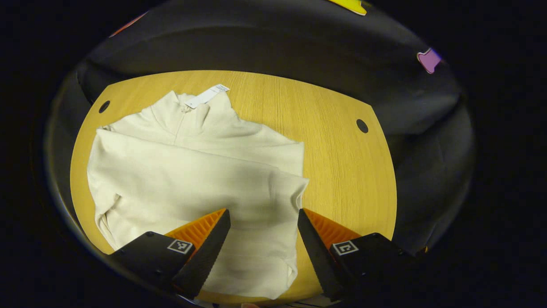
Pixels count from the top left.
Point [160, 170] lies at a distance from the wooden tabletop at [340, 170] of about 346 millimetres.
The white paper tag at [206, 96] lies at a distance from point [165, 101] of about 101 millimetres.
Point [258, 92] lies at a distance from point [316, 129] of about 160 millimetres.
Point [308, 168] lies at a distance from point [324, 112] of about 176 millimetres.
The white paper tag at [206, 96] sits 260 millimetres from the camera.
